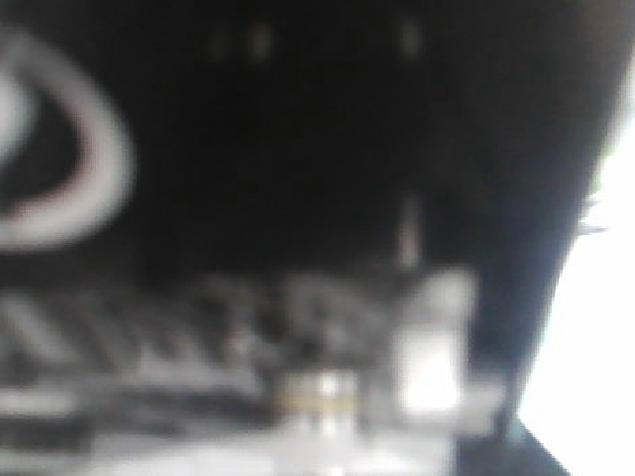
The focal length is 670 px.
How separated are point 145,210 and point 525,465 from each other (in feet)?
0.20

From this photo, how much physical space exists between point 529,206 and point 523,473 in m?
0.05

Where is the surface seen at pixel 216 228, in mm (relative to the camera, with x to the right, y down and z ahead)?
(-6, -1, 42)

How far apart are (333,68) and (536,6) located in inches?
0.46

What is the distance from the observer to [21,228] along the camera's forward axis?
4.1cm

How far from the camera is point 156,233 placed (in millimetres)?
42

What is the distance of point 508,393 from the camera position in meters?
0.05

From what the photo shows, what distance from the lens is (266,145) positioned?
4.0 centimetres

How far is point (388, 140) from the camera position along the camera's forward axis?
0.131 feet

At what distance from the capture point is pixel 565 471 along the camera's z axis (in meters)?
0.08

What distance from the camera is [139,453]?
53 mm

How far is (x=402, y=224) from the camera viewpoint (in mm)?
43

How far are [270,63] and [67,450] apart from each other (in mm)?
35

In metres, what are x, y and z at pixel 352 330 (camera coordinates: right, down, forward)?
(0.002, 0.006, 0.046)

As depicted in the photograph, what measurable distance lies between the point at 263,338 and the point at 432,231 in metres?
0.01

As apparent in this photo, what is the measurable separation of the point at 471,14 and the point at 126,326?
3.0cm

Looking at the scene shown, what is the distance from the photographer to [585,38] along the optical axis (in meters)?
0.04

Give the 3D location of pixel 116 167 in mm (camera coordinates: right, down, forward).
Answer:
(-12, -4, 40)
